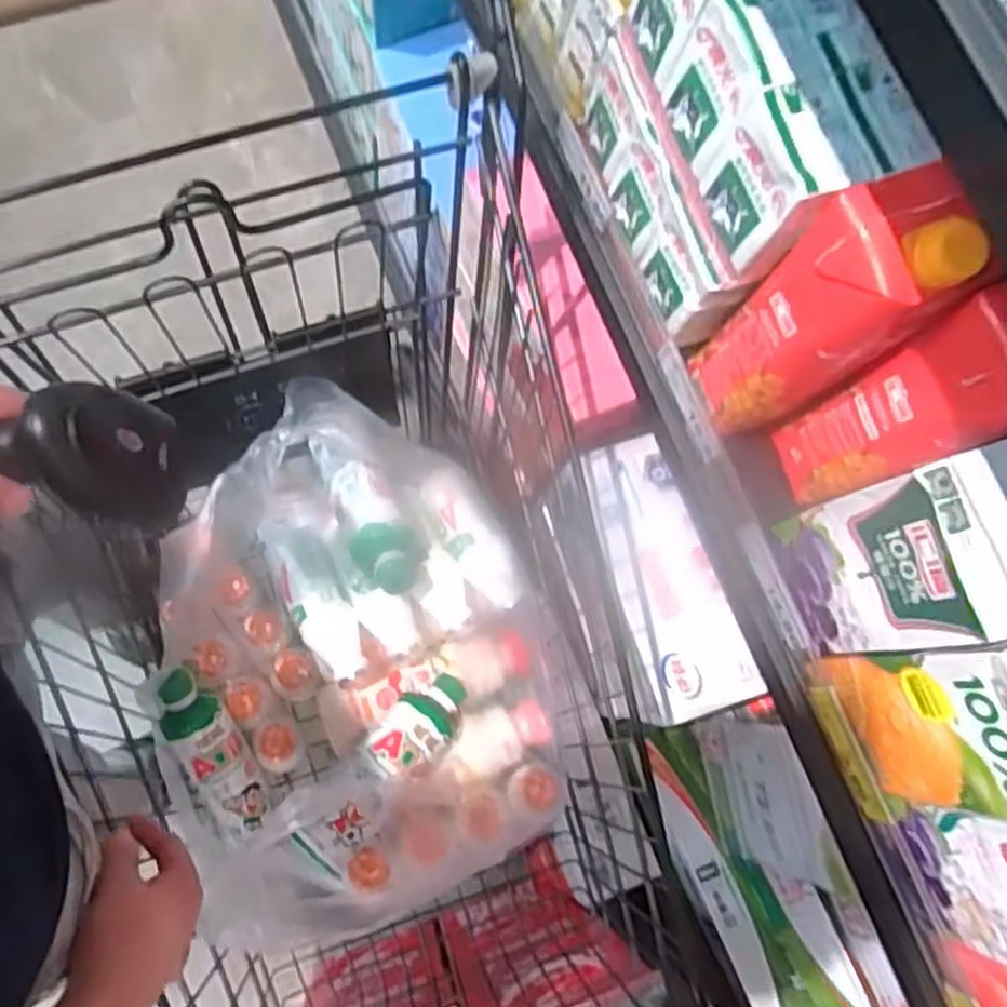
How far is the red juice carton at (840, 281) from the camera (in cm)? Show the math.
Edge pixels: (701, 394), (964, 194)
True span: about 19.5 cm
Apparent span = sqrt((964 - 701)^2 + (394 - 194)^2) = 330 px
Focal length: about 840 px
Distance from the camera = focal length * true span / apparent span = 840 * 19.5 / 330 = 49.6 cm
